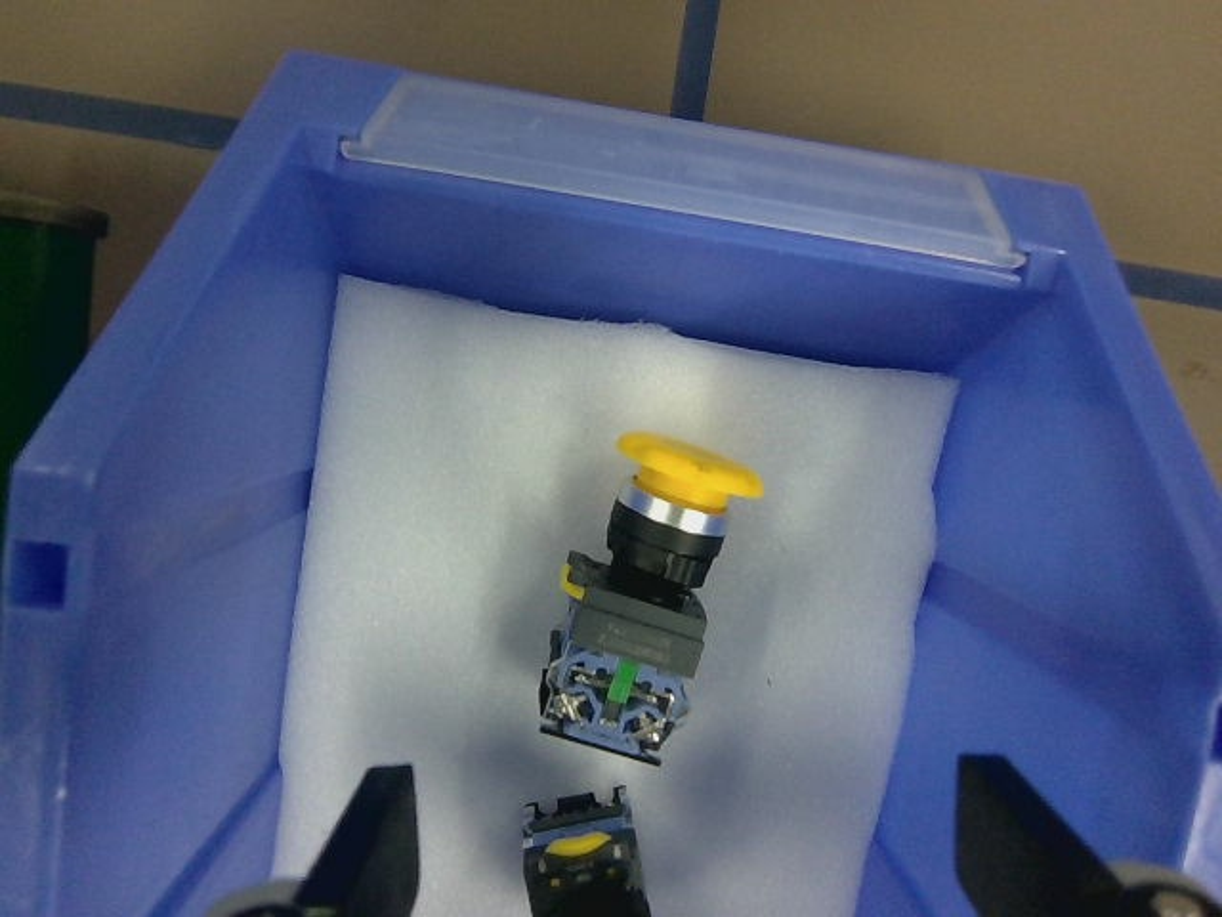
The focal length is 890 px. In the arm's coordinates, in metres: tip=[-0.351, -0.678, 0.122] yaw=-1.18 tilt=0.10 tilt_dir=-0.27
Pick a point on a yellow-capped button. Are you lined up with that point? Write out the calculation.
Yellow-capped button: pixel (657, 585)
Going straight down, the gripper lands at: (653, 695)
Offset right in the picture ~ 0.002 m
Offset up in the picture ~ 0.026 m
Picture right, in the arm's axes = (cos(yaw), sin(yaw)) = (cos(-1.18), sin(-1.18)) = (0.381, -0.925)
Picture up, in the arm's axes = (-sin(yaw), cos(yaw)) = (0.925, 0.381)
Move = offset right * picture right + offset up * picture up = 0.002 * (0.381, -0.925) + 0.026 * (0.925, 0.381) = (0.025, 0.008) m
Target = tip + move = (-0.351, -0.678) + (0.025, 0.008) = (-0.326, -0.670) m
Length of the move = sqrt(0.025**2 + 0.008**2) = 0.026 m
Lined up (within 0.02 m)? 0.026 >= 0.02, so no
